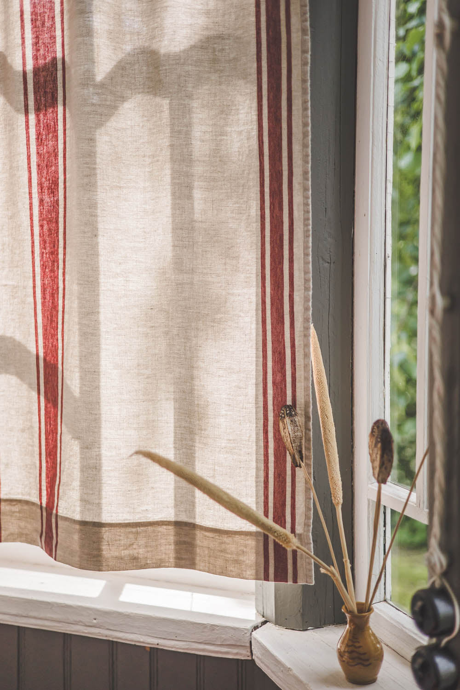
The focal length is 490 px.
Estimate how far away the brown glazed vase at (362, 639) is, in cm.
77.3
